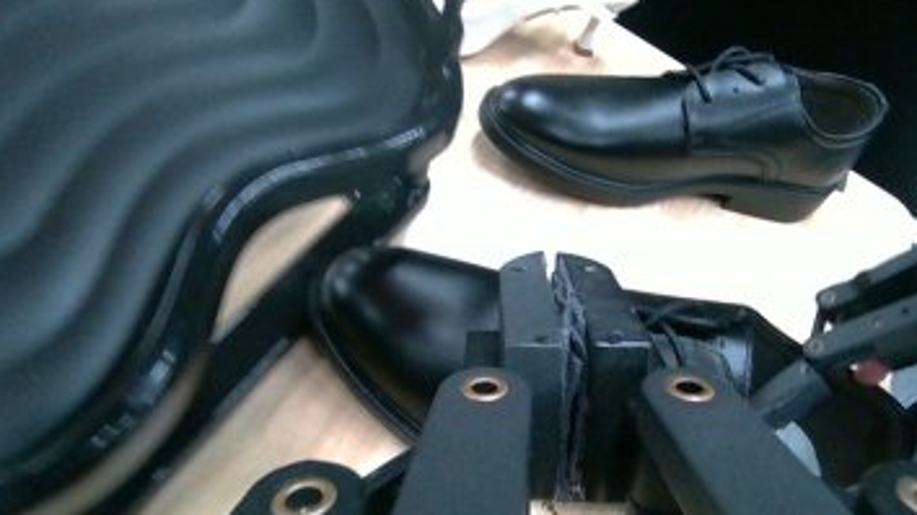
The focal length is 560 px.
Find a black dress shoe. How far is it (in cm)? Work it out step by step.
Pixel: (744, 130)
Endpoints: (483, 107), (864, 146)
Size in pixels = √((864 − 483)² + (146 − 107)²) = 383 px
Physical size ≈ 26.8 cm
Distance from the camera = focal length × physical size ÷ size in pixels = 560 × 26.8 ÷ 383 = 39.2 cm
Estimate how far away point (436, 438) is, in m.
0.065
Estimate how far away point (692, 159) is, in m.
0.379
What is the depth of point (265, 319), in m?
0.281
